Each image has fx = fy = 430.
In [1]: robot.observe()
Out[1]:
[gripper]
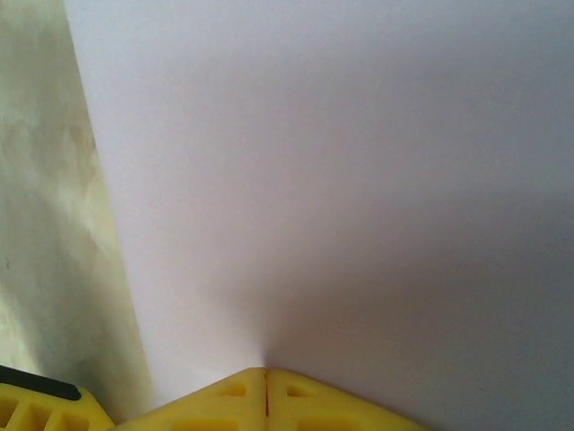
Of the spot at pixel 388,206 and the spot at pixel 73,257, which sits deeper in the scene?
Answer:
the spot at pixel 73,257
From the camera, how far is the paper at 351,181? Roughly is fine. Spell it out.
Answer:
seven centimetres
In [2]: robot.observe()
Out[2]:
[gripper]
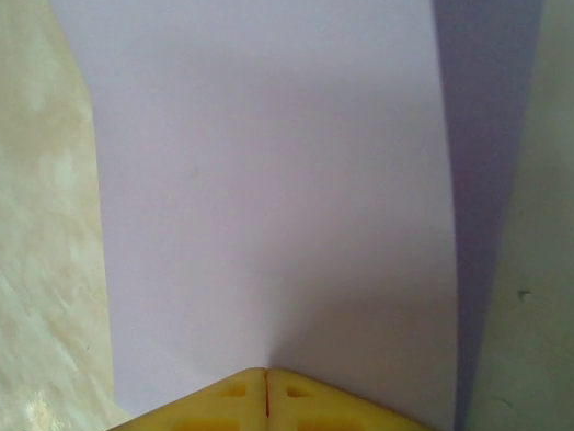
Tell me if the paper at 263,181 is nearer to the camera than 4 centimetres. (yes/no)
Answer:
no
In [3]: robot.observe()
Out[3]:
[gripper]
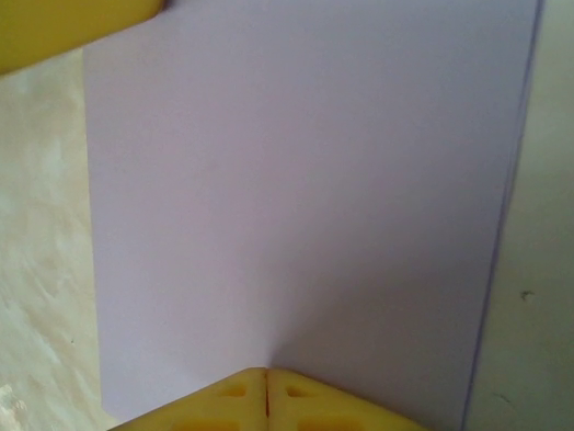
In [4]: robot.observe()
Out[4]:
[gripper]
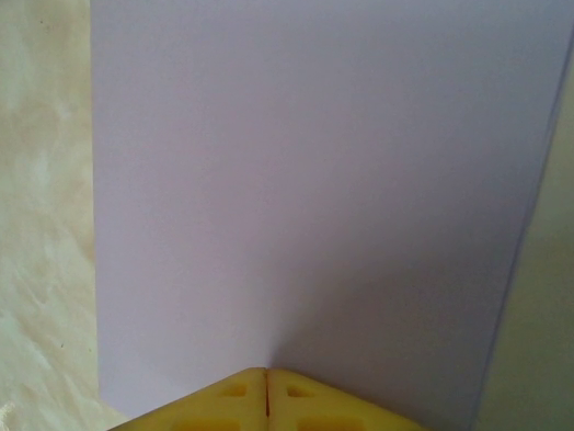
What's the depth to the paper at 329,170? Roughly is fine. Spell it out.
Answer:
eight centimetres
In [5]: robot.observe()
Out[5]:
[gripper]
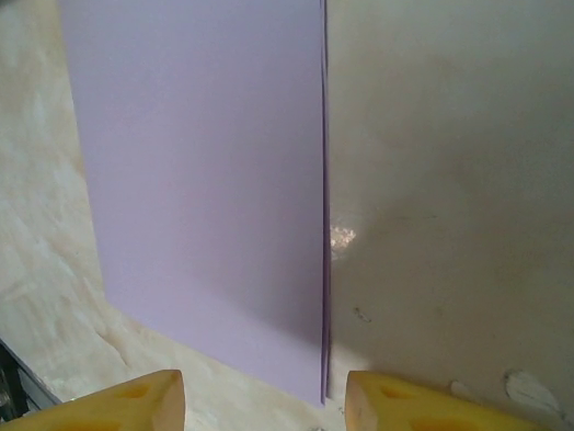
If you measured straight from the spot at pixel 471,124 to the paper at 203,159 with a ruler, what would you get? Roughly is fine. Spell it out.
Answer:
six centimetres
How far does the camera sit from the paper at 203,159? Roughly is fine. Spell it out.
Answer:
eleven centimetres
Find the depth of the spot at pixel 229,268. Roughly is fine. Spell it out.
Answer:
eleven centimetres
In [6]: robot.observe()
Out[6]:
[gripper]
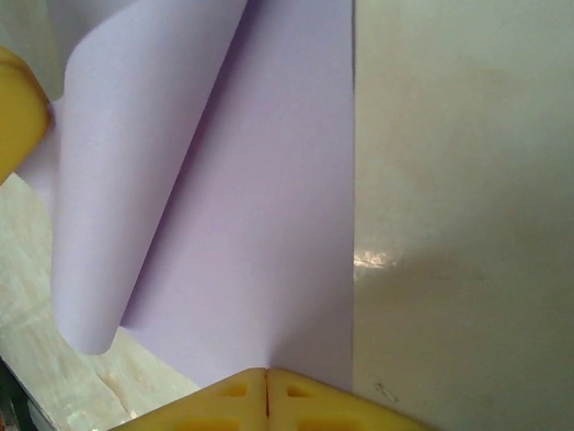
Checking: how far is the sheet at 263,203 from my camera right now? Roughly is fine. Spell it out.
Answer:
eight centimetres
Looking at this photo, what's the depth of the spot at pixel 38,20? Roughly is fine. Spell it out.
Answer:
thirteen centimetres
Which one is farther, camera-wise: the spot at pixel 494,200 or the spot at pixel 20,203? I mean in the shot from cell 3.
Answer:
the spot at pixel 20,203
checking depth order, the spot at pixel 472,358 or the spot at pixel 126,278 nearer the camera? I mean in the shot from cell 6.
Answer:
the spot at pixel 472,358
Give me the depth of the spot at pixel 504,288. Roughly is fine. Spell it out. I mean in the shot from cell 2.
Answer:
six centimetres
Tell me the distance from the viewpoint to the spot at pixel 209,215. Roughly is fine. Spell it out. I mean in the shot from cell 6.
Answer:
nine centimetres
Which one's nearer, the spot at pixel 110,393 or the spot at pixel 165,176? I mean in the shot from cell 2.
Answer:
the spot at pixel 165,176
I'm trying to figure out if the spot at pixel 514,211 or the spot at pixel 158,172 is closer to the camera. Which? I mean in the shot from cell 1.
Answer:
the spot at pixel 514,211
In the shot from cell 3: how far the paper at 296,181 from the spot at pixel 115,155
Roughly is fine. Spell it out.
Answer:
five centimetres
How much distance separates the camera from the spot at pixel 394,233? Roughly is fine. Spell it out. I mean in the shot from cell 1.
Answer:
seven centimetres
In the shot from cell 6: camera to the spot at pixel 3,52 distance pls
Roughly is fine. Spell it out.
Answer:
nine centimetres
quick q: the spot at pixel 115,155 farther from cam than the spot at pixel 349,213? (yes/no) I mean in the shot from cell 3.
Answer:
yes
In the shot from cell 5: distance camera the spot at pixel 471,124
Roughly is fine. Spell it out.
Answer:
seven centimetres
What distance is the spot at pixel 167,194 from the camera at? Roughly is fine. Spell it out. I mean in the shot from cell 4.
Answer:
ten centimetres
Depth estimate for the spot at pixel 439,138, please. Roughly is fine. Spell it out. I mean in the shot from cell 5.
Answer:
seven centimetres
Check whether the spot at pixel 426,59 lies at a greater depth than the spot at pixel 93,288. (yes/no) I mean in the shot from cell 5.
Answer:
no
